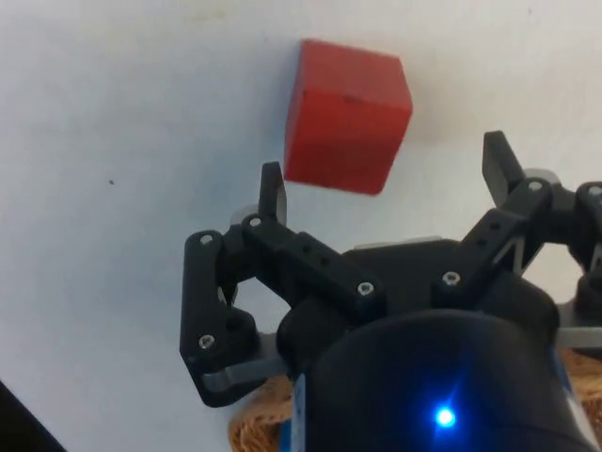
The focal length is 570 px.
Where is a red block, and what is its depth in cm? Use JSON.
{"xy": [350, 110], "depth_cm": 24.4}
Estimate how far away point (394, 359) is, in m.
0.113
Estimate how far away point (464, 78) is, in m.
0.289
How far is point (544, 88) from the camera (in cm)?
29.3
